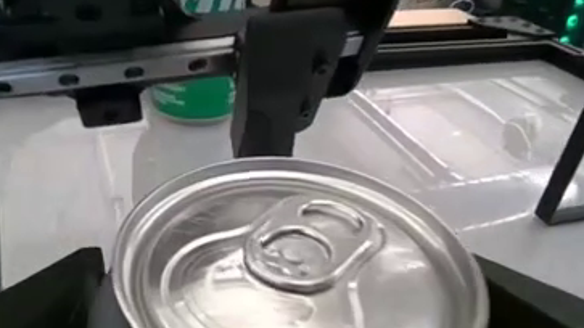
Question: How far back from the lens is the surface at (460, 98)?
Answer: 46.6cm

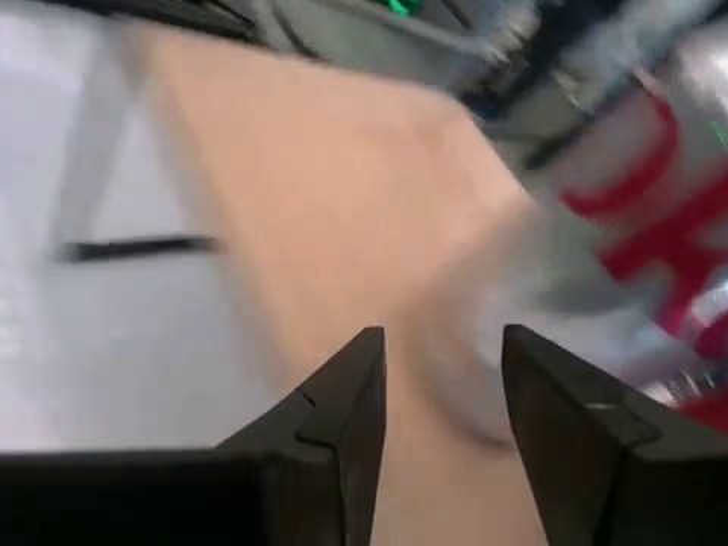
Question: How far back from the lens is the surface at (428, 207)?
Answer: 21.1cm

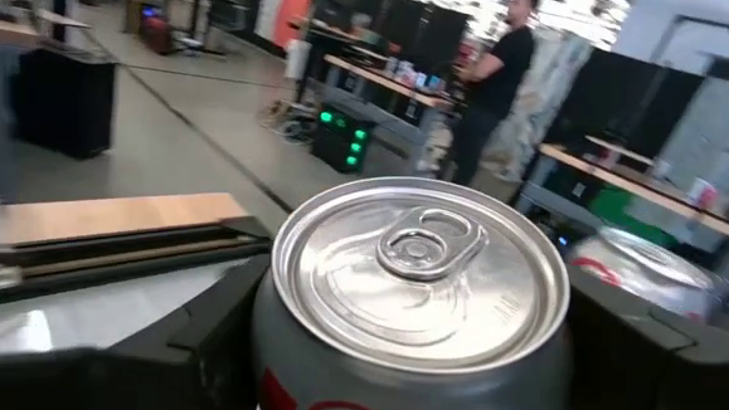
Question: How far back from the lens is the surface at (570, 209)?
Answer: 242.9cm

